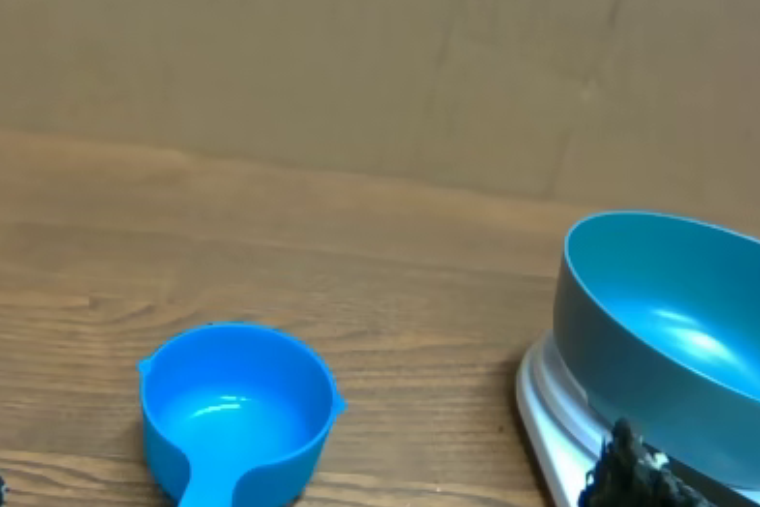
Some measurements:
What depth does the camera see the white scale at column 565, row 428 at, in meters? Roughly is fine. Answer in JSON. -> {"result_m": 0.32}
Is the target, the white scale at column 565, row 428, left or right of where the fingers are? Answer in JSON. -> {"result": "right"}
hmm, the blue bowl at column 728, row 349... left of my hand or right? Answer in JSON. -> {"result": "right"}
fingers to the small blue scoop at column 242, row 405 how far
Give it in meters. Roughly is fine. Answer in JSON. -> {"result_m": 0.23}
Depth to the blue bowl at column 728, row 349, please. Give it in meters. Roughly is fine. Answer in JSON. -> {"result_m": 0.36}
